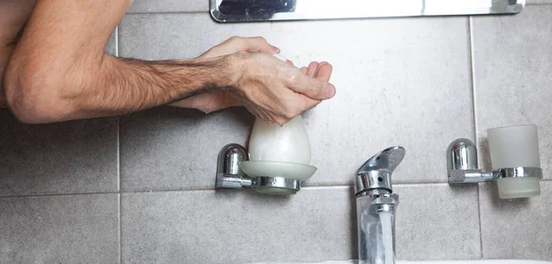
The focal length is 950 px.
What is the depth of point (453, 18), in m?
1.323
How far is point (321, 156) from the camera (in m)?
1.302
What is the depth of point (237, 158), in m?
1.263
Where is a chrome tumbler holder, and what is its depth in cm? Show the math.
Pixel: (471, 169)
Endpoints: (446, 158), (541, 178)
Span in the image = √((541 - 446)² + (178 - 158)²) = 97 px
Actual span ≈ 13.0 cm
Distance = focal length · actual span / span in the image = 950 · 13.0 / 97 = 127.3 cm
